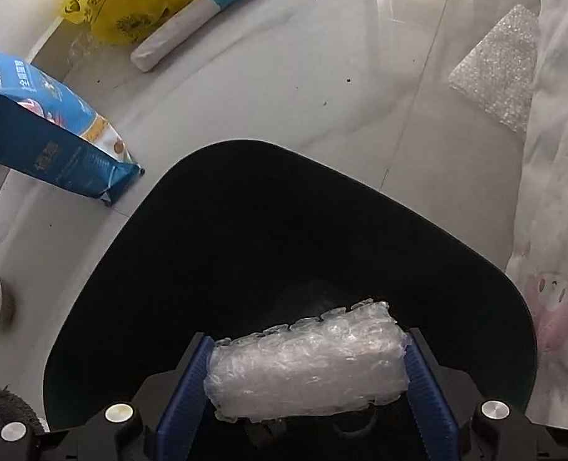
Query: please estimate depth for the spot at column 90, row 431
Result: 0.066m
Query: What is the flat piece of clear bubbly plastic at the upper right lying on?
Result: It is lying on the pale tiled floor.
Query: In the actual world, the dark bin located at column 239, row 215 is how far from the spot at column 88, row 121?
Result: 0.374m
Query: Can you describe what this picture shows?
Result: A gripper holds a bundle of clear bubble wrap over a black container on a pale tiled floor, with a blue package, a yellow plastic item and a pale cloth with a pink print around it.
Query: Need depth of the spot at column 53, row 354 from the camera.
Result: 0.188m
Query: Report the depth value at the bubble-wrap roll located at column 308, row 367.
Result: 0.103m
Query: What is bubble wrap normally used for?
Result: It is normally used to cushion and protect fragile items during packing or shipping.
